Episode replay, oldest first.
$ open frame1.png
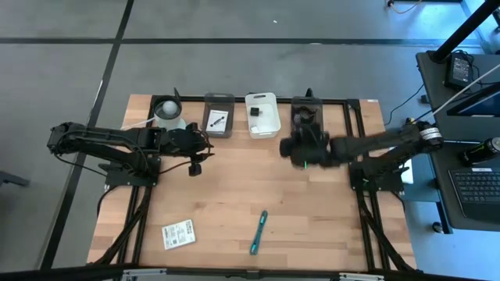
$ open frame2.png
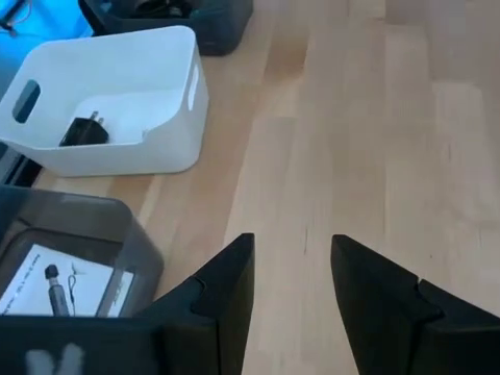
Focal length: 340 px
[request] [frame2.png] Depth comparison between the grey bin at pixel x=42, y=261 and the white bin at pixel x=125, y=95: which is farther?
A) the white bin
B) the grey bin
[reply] A
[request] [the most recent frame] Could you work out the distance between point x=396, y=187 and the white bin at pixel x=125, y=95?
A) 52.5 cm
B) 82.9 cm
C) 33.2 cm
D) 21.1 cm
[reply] C
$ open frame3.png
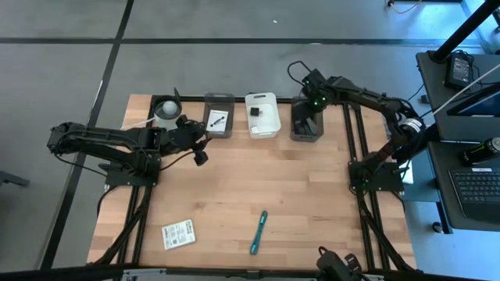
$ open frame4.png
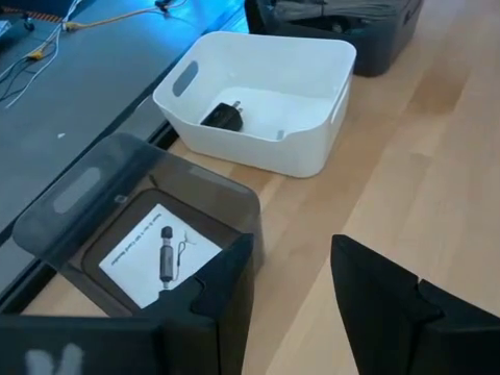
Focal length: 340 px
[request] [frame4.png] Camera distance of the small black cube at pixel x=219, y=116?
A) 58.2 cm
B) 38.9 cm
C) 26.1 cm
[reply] B
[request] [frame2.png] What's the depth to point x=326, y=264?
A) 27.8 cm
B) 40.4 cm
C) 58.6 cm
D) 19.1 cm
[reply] A
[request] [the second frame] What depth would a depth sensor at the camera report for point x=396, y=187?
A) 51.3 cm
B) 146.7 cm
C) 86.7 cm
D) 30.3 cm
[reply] D
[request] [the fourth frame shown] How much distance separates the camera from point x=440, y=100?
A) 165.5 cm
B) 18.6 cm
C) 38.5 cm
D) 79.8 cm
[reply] C
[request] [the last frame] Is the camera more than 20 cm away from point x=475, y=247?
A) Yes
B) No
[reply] A
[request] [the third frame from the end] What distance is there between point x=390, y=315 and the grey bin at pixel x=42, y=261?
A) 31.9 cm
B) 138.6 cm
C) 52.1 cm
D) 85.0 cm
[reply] A
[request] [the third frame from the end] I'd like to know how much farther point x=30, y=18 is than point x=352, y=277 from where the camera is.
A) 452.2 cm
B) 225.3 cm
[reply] B
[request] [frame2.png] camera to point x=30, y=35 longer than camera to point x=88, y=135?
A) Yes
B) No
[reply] A
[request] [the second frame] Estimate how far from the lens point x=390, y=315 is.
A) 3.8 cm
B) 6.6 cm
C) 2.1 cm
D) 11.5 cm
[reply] B
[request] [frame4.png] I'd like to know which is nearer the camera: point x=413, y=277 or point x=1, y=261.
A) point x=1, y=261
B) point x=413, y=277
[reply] B
